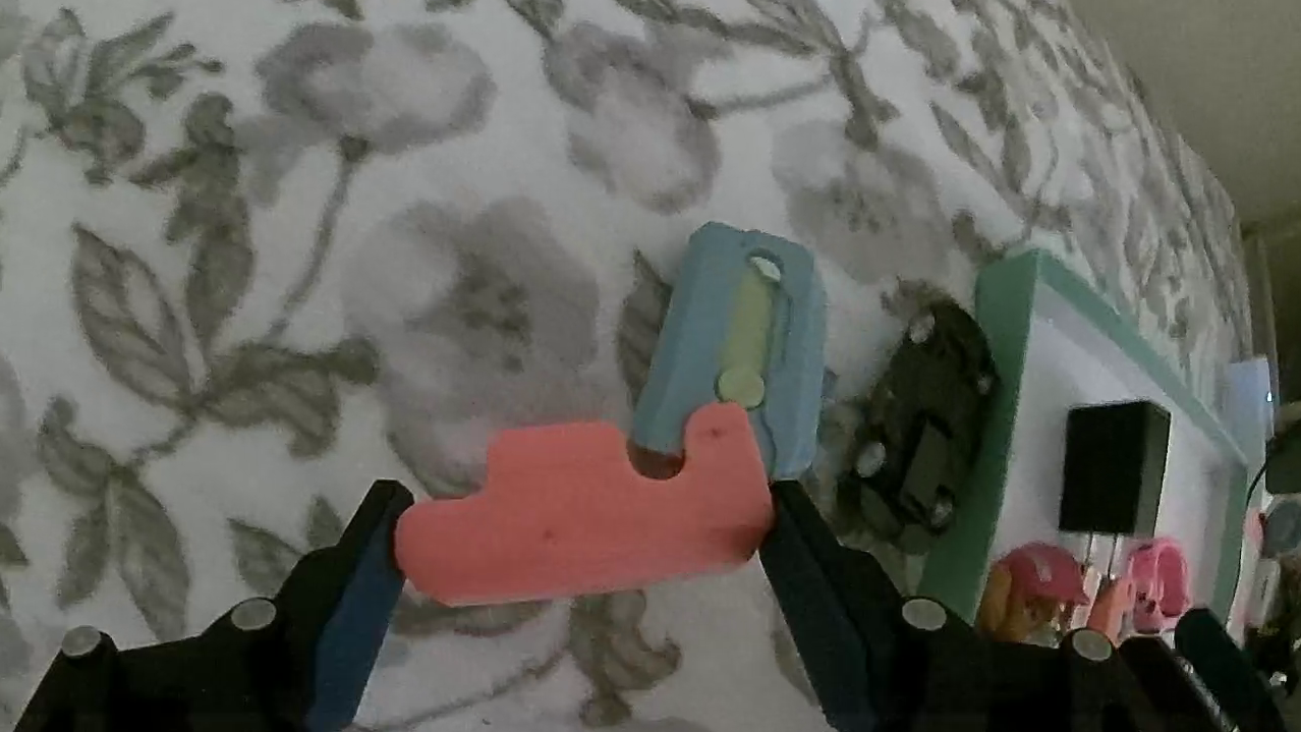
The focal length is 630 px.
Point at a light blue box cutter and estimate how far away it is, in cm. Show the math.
Position in the image: (745, 326)
Opposite edges: (661, 331), (822, 368)
Apparent size = √((822 − 661)² + (368 − 331)²) = 165 px
Real size ≈ 3.6 cm
Distance = focal length × real size / apparent size = 630 × 3.6 / 165 = 13.7 cm
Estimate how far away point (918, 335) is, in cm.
15.8
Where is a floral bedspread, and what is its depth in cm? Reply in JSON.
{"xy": [270, 82], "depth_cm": 14.9}
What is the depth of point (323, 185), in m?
0.15
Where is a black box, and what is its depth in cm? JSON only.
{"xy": [1095, 464], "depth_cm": 17.5}
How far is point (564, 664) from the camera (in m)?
0.14
